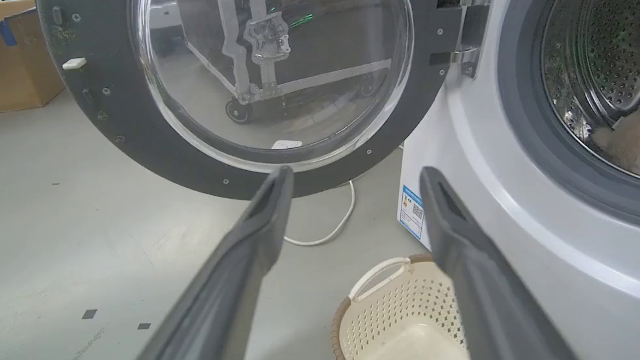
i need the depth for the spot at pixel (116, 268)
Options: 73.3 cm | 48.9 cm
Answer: 73.3 cm
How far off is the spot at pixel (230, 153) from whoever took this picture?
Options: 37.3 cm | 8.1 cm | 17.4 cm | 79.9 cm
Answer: 37.3 cm
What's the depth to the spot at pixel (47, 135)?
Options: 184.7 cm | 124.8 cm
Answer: 124.8 cm
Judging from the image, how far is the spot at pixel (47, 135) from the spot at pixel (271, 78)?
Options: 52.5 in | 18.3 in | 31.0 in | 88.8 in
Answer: 52.5 in
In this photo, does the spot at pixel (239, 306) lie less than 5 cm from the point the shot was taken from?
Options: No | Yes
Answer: No
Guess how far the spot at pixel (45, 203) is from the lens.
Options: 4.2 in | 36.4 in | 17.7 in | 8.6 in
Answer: 36.4 in
